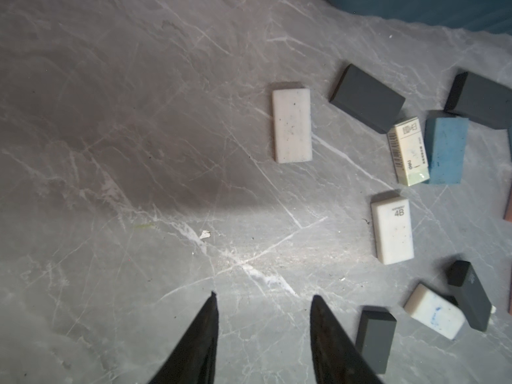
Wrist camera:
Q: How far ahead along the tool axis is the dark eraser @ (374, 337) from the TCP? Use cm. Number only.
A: 4.1
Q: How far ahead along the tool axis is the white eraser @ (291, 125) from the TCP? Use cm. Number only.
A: 8.3
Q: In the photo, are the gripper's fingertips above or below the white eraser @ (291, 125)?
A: Below
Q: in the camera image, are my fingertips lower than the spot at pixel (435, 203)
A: Yes
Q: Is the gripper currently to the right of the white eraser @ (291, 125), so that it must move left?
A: No
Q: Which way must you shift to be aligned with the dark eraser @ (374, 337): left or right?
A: right
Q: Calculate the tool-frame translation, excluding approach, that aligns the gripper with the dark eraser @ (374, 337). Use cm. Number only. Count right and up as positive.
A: [8.5, -9.1]
